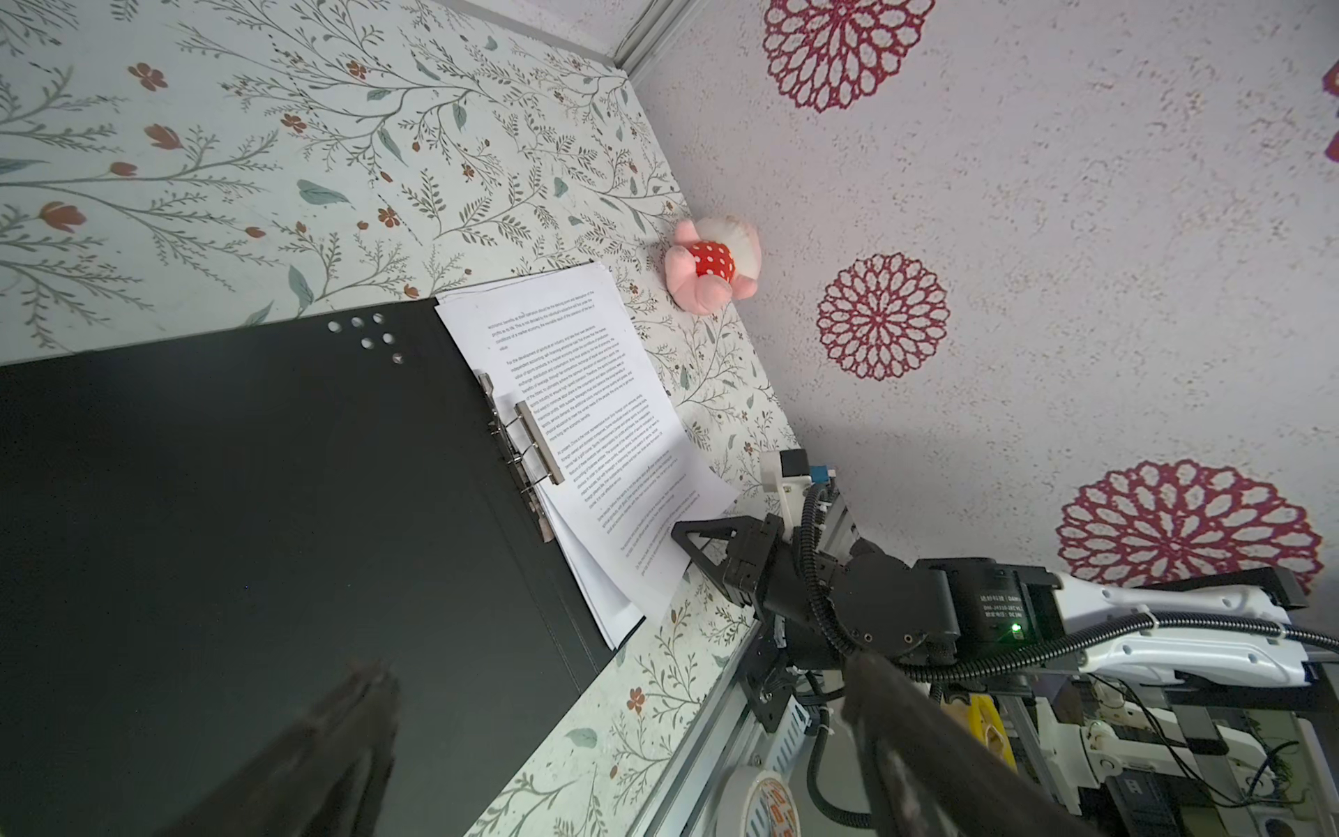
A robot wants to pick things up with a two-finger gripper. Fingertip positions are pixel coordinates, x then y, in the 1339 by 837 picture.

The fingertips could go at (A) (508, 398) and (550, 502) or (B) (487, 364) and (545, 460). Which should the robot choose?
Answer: A

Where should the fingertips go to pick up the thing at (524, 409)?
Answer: [[500, 401], [558, 497]]

